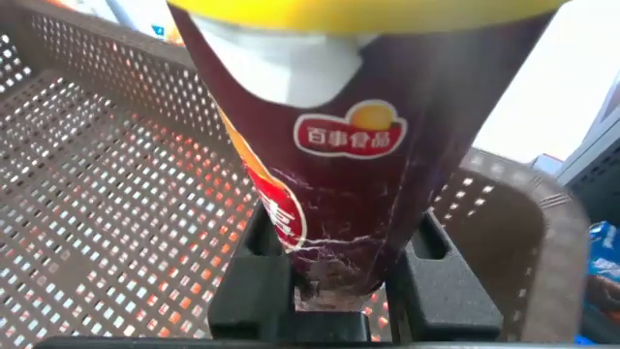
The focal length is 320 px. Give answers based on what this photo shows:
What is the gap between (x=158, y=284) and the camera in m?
0.231

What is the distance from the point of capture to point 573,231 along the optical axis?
0.532 feet

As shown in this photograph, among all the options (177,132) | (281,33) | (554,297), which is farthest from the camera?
(177,132)

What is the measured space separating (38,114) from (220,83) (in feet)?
1.312

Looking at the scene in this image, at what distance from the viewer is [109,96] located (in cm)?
33.2

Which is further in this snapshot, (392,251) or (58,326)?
(58,326)

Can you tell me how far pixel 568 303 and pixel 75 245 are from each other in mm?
322

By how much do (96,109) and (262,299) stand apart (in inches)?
13.85

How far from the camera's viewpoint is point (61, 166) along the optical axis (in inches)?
11.62

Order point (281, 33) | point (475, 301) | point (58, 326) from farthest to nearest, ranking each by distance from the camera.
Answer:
point (58, 326)
point (475, 301)
point (281, 33)

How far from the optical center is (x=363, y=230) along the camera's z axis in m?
0.063

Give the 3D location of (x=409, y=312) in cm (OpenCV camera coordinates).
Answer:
(2.2, 3.0, 7.2)

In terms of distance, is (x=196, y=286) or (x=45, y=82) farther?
(x=45, y=82)

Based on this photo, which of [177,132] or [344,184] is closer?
[344,184]

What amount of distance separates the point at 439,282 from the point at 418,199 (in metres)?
0.027

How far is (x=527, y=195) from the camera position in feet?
0.594

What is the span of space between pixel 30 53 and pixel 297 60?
464 millimetres

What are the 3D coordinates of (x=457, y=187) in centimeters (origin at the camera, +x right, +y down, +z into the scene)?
(9.2, 0.4, 19.9)

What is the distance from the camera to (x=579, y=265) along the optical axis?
0.152m

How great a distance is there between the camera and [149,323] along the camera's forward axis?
21.7 cm

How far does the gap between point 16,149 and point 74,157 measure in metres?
0.064

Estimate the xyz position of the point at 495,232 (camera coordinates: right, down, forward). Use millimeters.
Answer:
(114, 32, 196)

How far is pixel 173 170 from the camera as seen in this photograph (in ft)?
0.931
